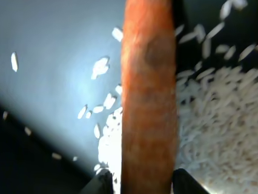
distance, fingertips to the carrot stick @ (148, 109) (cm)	4.1
